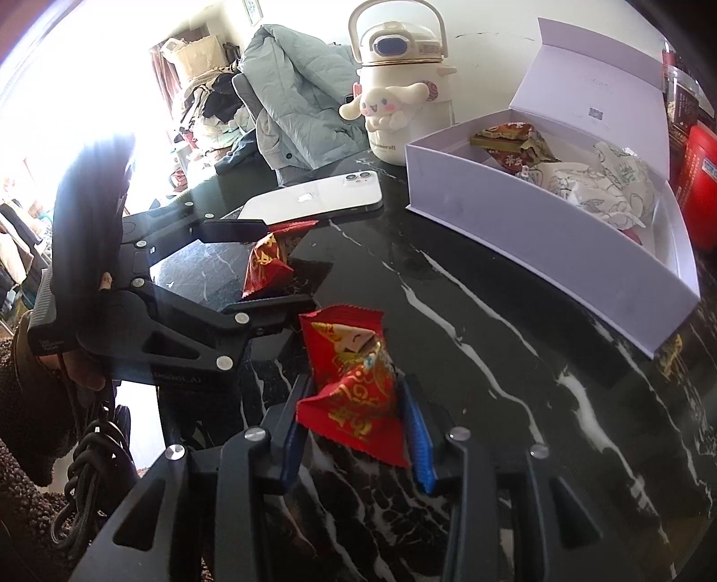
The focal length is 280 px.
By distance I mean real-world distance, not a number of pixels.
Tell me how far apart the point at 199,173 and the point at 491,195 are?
2.217 meters

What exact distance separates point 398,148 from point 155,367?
0.888 ft

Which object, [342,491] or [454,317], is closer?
[342,491]

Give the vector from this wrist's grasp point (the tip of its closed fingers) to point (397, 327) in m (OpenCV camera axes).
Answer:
(0.022, -0.026, 0.025)

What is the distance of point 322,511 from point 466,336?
0.381 ft

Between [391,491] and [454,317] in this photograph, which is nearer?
[391,491]

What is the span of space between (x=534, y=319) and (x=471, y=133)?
19.5 centimetres

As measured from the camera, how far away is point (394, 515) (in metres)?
0.095

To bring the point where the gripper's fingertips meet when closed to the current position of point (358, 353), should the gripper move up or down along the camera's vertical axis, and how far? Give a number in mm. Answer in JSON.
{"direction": "up", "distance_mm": 19}

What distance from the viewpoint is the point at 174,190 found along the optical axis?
7.573ft

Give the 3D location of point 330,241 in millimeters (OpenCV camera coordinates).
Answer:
(-20, -54, 213)

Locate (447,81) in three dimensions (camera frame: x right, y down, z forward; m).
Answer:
(0.087, -0.218, 0.184)

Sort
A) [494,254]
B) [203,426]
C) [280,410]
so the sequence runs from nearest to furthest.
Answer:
[280,410]
[203,426]
[494,254]

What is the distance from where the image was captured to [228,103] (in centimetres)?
147.0

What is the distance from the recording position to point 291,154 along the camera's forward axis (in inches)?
27.61

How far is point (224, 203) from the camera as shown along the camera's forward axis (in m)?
0.889

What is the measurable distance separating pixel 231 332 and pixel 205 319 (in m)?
0.014

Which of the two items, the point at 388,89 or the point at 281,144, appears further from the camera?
the point at 281,144

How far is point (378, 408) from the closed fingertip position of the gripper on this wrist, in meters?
0.028

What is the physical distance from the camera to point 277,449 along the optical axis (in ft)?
0.238

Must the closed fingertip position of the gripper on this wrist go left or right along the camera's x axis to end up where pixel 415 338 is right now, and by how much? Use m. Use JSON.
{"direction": "right", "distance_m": 0.031}

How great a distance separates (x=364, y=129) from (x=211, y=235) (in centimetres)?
79.2

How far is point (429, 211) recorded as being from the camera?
20.1 cm

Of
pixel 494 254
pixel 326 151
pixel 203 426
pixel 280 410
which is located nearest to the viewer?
pixel 280 410

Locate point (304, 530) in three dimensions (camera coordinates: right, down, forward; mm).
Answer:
(-24, 103, 96)

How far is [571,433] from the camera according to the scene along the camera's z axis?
95mm

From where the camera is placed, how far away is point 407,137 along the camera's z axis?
225 mm
